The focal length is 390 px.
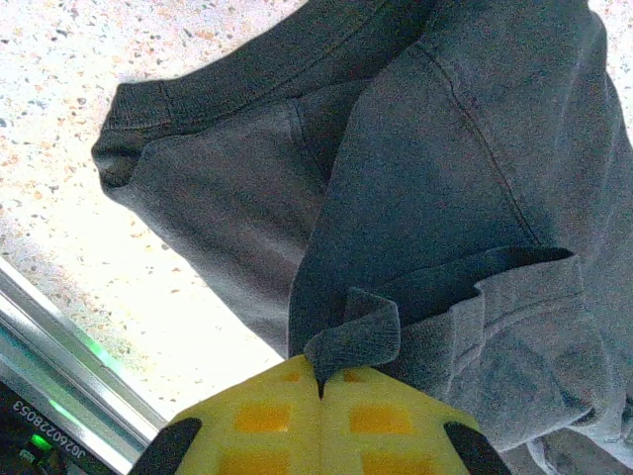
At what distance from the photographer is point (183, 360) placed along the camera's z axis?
20.3 centimetres

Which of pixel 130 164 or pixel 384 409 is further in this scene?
pixel 130 164

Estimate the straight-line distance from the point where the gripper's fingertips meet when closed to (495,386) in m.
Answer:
0.08

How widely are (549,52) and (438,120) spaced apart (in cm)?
6.6

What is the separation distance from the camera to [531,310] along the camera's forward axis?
0.15 metres

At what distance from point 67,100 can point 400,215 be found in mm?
152

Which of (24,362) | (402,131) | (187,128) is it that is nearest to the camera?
(402,131)

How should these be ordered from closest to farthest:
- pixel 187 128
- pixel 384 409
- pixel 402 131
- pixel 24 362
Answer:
pixel 384 409, pixel 402 131, pixel 187 128, pixel 24 362

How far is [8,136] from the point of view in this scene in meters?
0.17

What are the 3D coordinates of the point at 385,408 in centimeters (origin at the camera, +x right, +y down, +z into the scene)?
(1.2, 3.1, 6.9)

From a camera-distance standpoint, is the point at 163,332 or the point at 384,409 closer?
the point at 384,409

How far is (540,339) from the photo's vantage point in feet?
0.49

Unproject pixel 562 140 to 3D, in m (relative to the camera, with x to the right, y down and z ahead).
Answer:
(0.112, -0.044, 0.174)

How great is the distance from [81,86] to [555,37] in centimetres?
20.8

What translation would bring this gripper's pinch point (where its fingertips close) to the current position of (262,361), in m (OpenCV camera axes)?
(-0.031, 0.035, 0.119)

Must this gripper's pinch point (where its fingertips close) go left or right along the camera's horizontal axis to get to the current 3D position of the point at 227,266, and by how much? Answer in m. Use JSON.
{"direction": "left", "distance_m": 0.043}

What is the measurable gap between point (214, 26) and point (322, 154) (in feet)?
0.25

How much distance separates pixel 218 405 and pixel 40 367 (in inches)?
7.24

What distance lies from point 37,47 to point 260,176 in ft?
0.35

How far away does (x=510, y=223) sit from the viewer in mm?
161

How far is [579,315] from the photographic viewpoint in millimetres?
152

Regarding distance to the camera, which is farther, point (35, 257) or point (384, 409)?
point (35, 257)

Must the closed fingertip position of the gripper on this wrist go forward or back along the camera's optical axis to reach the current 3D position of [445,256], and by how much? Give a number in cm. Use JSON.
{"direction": "forward", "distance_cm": 5.6}

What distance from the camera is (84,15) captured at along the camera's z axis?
0.16 metres

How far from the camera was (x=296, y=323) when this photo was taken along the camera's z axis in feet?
0.38

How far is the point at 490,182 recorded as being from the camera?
0.16 m

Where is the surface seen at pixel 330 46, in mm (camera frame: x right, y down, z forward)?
(7, -89, 179)
